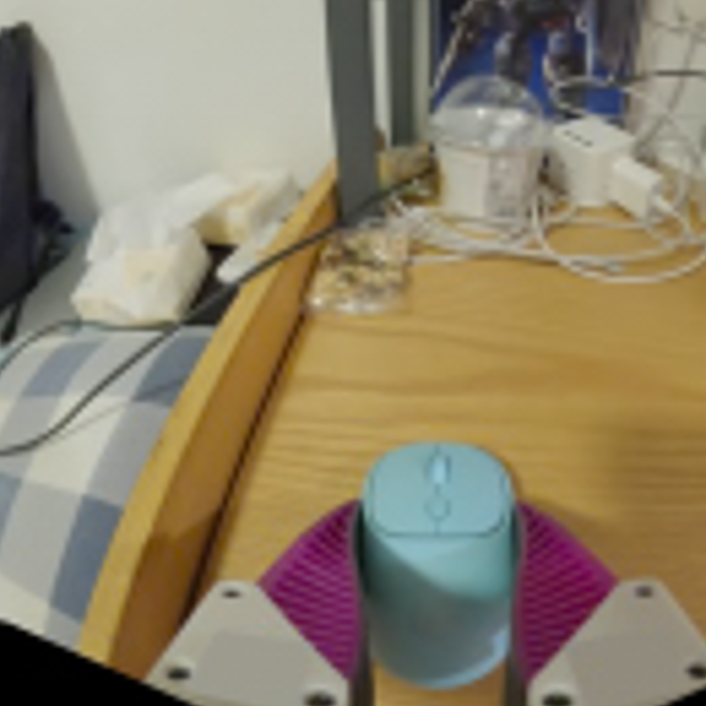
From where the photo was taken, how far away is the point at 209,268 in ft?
1.950

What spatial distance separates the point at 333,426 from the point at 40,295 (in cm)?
69.8

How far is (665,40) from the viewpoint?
0.375 metres

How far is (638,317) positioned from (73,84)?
0.906 metres

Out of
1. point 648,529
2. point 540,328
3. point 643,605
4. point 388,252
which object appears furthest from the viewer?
point 388,252

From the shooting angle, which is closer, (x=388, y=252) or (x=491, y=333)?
(x=491, y=333)

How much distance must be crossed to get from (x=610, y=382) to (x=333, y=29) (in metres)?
0.314

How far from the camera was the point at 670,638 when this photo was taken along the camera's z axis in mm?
68

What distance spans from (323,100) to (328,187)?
0.264 m

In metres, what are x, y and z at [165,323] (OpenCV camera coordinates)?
(-0.224, -0.033, 0.532)

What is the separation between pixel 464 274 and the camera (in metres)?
0.359

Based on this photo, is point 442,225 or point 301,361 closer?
point 301,361

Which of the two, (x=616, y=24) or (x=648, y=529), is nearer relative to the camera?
(x=648, y=529)

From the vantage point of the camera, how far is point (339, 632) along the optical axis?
0.298 ft

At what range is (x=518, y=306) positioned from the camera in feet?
1.076

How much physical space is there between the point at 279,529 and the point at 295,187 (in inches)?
20.90

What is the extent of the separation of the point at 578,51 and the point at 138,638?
1.890 feet

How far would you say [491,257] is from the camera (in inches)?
14.53

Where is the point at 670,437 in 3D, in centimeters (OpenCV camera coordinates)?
(18.7, 5.4, 23.5)

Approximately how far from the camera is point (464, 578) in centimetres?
12.6

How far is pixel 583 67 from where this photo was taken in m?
0.378

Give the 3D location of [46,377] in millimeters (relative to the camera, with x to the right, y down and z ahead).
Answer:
(-329, 30, 422)

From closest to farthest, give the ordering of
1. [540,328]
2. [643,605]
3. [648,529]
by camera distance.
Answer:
[643,605], [648,529], [540,328]
